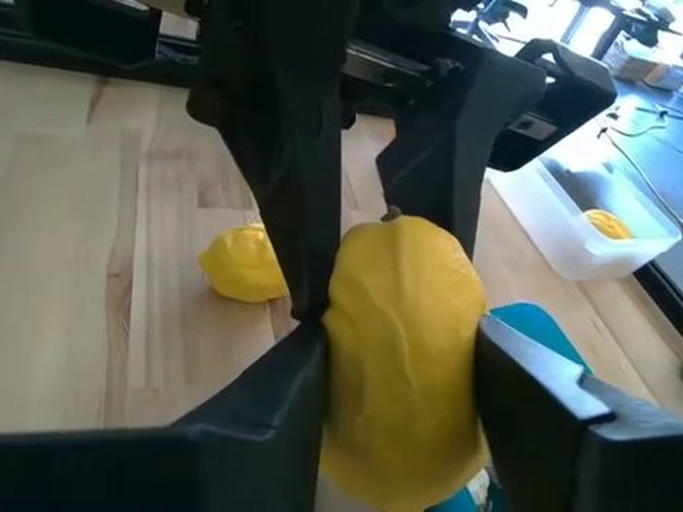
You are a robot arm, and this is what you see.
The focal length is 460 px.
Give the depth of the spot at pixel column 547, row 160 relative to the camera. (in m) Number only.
0.562
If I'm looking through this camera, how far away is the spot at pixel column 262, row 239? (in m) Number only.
0.304
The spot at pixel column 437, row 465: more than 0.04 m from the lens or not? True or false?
true
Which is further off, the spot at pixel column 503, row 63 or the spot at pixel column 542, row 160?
spot at pixel column 542, row 160
